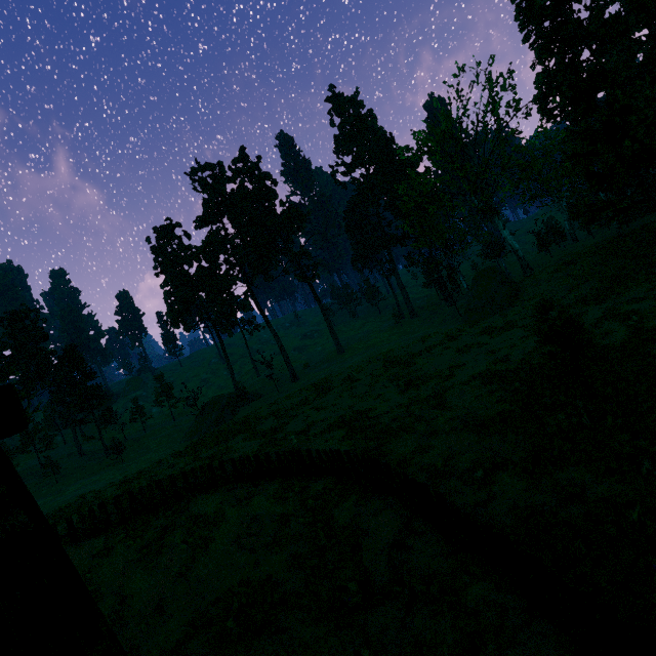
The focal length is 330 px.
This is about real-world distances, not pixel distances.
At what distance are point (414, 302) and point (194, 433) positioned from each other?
51229 millimetres

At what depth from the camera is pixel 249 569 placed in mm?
11586

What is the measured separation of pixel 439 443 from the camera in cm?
1240

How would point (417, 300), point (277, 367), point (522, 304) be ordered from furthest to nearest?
point (417, 300) → point (277, 367) → point (522, 304)

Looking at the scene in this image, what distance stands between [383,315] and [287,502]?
61.4 metres

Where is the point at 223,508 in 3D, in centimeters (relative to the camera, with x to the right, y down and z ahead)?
(-452, 787, 1427)

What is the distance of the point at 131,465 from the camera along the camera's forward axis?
38.0 metres

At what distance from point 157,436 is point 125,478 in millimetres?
19321

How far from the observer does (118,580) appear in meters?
12.6

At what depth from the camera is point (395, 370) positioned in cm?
2855

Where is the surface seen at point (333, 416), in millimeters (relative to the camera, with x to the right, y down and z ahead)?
(390, 6141, 22719)

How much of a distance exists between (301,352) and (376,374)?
44.8 meters

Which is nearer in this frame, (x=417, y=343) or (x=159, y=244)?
(x=417, y=343)

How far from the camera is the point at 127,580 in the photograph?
41.2 feet

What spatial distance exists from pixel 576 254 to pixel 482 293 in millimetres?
9052

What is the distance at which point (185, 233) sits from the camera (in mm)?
51656

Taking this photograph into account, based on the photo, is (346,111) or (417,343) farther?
(346,111)

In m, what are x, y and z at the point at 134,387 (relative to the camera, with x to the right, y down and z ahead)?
(-45.91, 14.25, 77.94)

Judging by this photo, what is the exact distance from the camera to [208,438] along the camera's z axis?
3350 centimetres

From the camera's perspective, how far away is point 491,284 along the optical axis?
35781 mm

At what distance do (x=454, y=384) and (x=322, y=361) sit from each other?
37.8 m

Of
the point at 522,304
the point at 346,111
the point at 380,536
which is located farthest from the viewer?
the point at 346,111

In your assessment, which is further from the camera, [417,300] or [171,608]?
[417,300]
